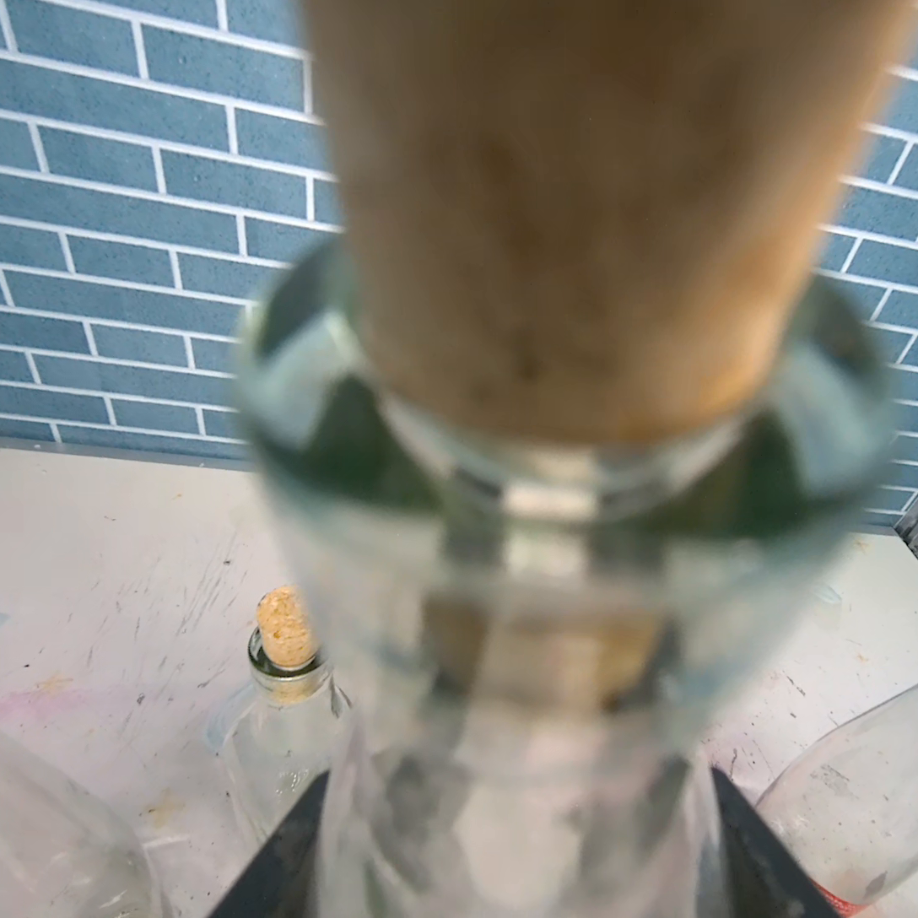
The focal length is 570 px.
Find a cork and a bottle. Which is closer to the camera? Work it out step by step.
Cork: pixel (281, 617), depth ≈ 19.6 cm
Bottle: pixel (872, 796), depth ≈ 30.1 cm
Compare the depths: 19.6 < 30.1
Closer to the camera: cork
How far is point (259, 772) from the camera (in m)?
0.230
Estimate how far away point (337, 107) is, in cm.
7.9
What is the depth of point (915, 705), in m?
0.285
